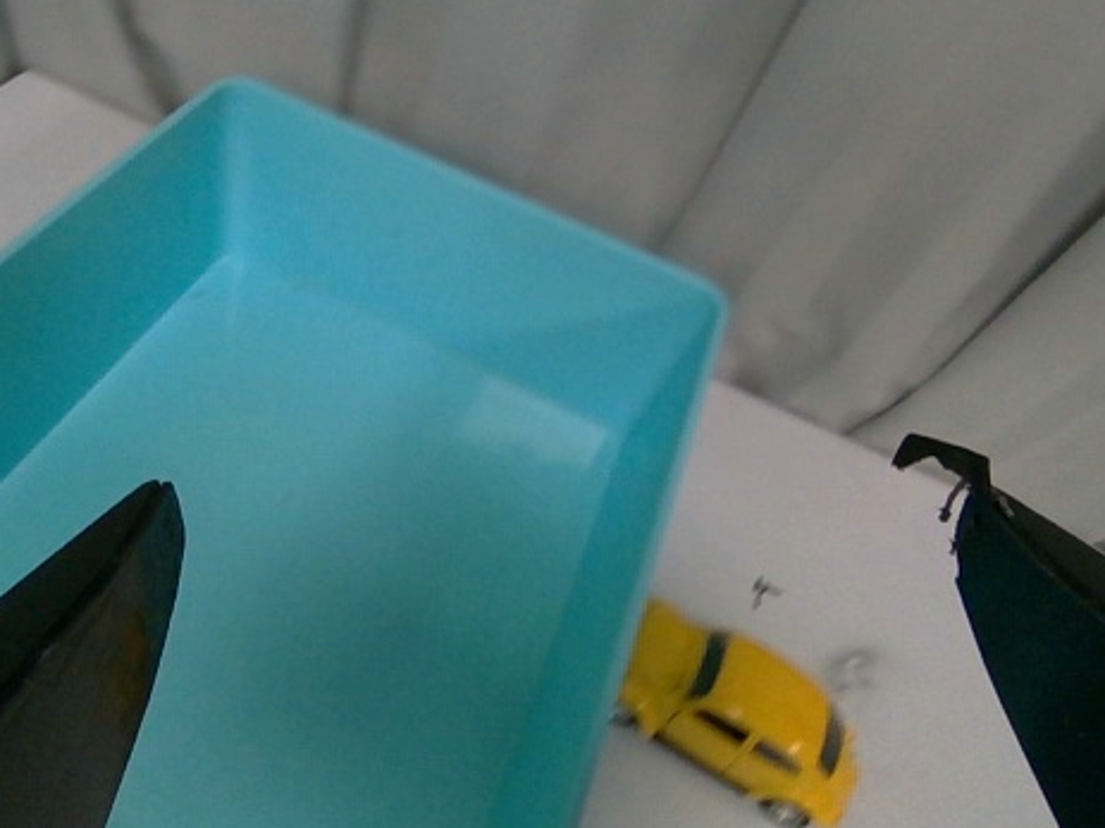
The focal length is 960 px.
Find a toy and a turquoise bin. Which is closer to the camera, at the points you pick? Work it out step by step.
Toy: at (712, 693), depth ≈ 33.8 cm
Turquoise bin: at (409, 392), depth ≈ 44.8 cm
Comparison: 33.8 < 44.8
Answer: toy
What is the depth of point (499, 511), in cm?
41.3
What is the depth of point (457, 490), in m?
0.416
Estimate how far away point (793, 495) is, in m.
0.459
